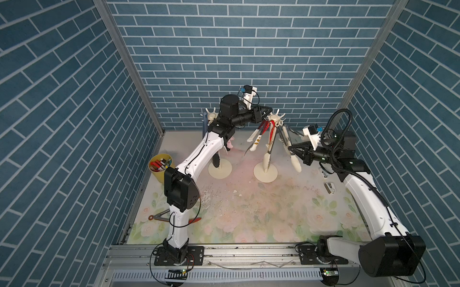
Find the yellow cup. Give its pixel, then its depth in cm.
(158, 157), 91.0 cm
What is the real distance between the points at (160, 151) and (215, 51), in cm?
67.6
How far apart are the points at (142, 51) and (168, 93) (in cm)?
24.8
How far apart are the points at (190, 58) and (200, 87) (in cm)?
16.0
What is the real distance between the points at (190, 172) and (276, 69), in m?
0.723
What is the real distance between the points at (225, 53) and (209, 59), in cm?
8.4
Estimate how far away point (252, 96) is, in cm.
68.5
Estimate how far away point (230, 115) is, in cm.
63.3
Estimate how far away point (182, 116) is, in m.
1.177
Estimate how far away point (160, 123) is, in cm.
121.8
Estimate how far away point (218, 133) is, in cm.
60.9
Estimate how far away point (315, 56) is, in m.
0.886
